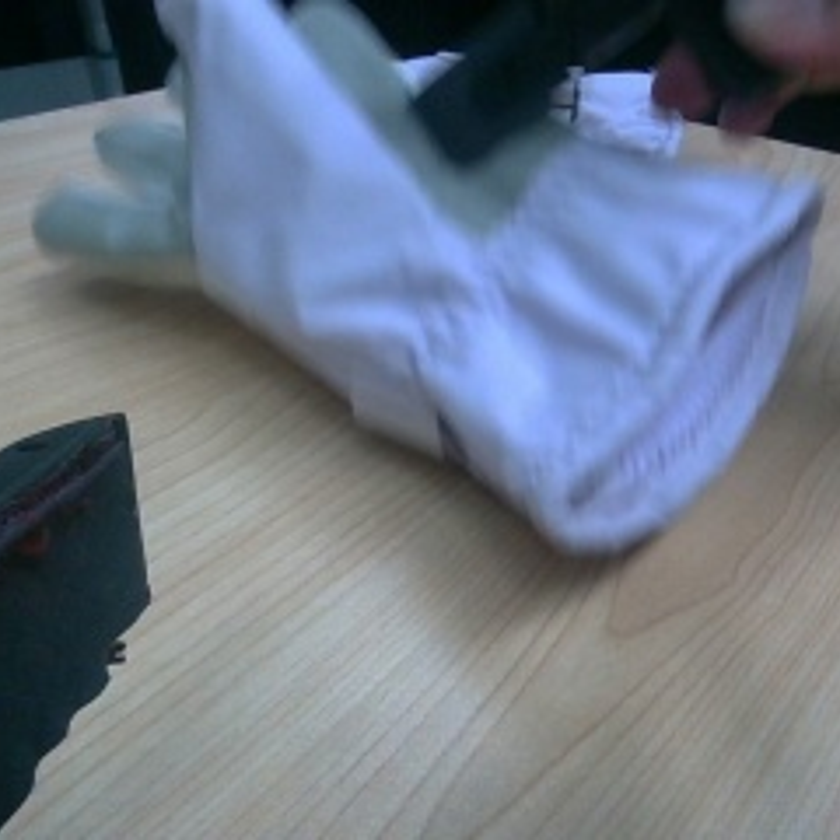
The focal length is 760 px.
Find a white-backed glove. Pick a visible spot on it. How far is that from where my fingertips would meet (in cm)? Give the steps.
Where the fingertips would meet: pixel (506, 471), depth ≈ 11.4 cm
White-backed glove: pixel (540, 299), depth ≈ 17.9 cm
Forward = object depth - fingertip depth = 17.9 - 11.4 = 6.5 cm
Right of the fingertips ≈ 1.4 cm
Down from the fingertips ≈ -3.6 cm
Distance = √(forward² + right² + down²) = √(6.5² + 1.4² + (-3.6)²) = 7.6 cm
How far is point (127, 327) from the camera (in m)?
0.26
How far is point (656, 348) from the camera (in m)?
0.17
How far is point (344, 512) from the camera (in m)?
0.19
